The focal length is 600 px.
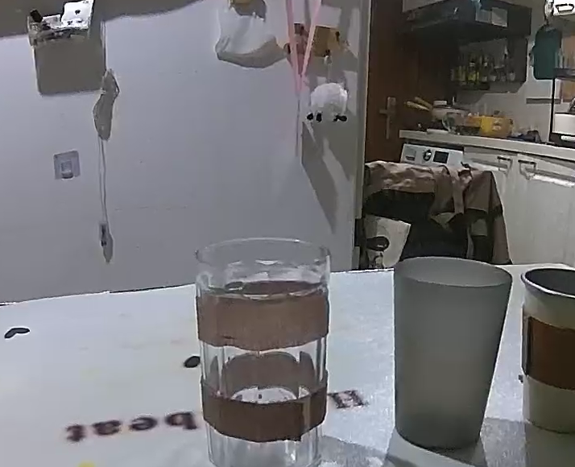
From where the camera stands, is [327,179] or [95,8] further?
[327,179]

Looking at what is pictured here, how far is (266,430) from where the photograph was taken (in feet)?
1.042

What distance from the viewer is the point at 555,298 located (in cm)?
35.6

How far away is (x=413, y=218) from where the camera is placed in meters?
1.545

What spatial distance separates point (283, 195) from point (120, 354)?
888 mm

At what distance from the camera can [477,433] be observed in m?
0.365

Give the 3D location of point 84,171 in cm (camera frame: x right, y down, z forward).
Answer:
(-43.8, -14.8, 125.2)

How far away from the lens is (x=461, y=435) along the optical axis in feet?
1.176

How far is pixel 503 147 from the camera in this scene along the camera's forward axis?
257.5cm

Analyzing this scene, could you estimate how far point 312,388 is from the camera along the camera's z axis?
0.330 m

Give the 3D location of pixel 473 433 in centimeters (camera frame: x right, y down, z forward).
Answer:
(12.2, 12.9, 36.3)

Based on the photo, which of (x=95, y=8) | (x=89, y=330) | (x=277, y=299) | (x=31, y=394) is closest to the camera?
(x=277, y=299)

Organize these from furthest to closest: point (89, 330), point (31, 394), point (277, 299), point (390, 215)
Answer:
point (390, 215) → point (89, 330) → point (31, 394) → point (277, 299)

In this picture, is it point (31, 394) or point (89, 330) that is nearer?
point (31, 394)

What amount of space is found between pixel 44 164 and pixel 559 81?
2.438 m

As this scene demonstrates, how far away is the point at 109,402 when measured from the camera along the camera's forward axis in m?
0.426

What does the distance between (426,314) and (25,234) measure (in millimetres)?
1108

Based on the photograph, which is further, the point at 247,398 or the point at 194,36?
the point at 194,36

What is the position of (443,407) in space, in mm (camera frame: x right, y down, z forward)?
(97, 107, 355)

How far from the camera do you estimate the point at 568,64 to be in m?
2.394

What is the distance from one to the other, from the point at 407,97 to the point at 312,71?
2452mm

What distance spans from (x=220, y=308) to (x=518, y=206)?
7.848ft

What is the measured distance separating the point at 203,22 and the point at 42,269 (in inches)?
24.97
